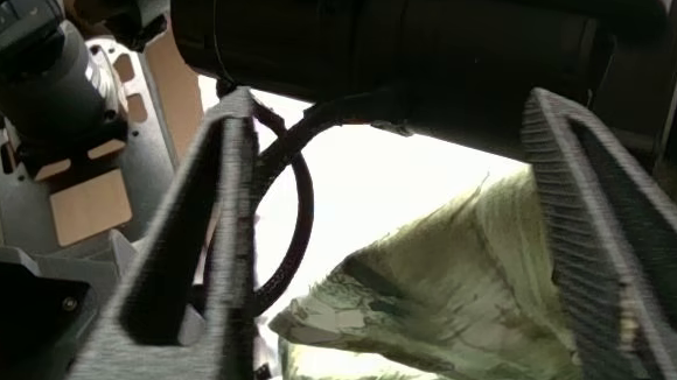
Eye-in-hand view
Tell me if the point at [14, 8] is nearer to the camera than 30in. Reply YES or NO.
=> YES
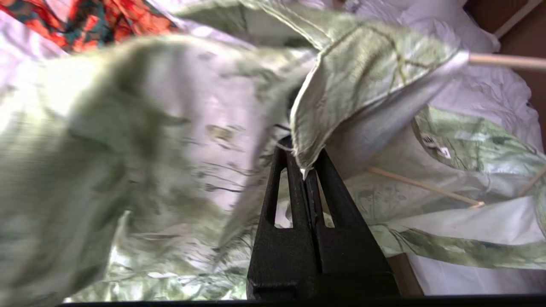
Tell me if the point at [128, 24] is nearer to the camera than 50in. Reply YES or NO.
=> YES
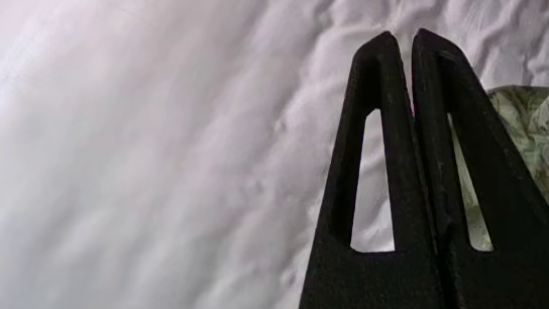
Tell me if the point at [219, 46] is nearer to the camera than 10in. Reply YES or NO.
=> NO
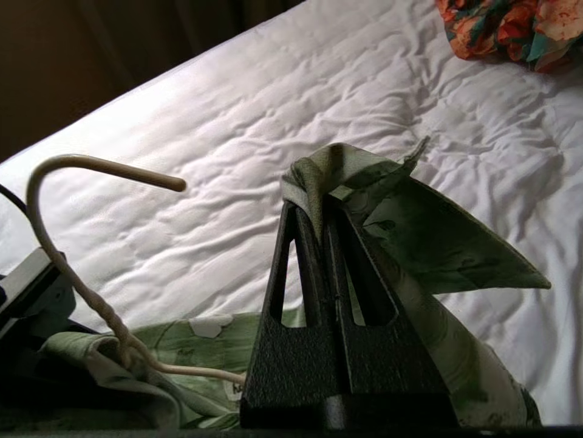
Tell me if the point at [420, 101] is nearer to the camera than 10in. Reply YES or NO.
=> NO
